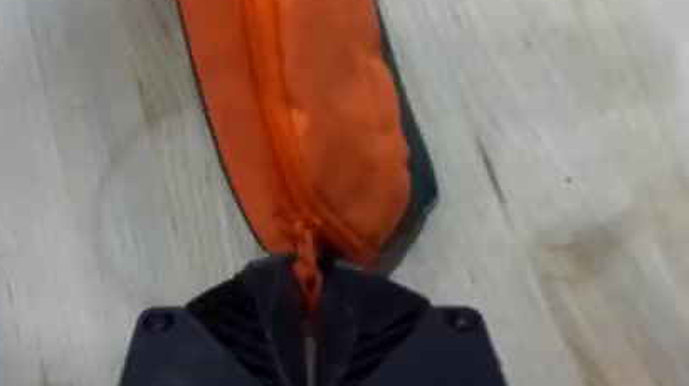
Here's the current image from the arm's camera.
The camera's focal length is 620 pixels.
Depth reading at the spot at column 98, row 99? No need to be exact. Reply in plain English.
In this image, the depth of the spot at column 98, row 99 is roughly 291 mm.

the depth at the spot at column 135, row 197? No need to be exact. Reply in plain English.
From the viewpoint of this photo, the spot at column 135, row 197 is 275 mm away.

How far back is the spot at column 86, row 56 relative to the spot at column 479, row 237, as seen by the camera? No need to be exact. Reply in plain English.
How much farther the spot at column 86, row 56 is than the spot at column 479, row 237 from the camera: 48 mm.

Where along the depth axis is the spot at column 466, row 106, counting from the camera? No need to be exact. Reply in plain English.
From the look of it, the spot at column 466, row 106 is 265 mm from the camera.

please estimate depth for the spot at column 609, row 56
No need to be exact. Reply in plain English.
The range from the camera to the spot at column 609, row 56 is 262 mm.

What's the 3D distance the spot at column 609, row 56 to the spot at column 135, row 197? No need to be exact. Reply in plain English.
A straight line from the spot at column 609, row 56 to the spot at column 135, row 197 would be 211 mm long.

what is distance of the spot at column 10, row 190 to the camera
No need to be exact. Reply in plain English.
The spot at column 10, row 190 lies at roughly 285 mm from the camera.

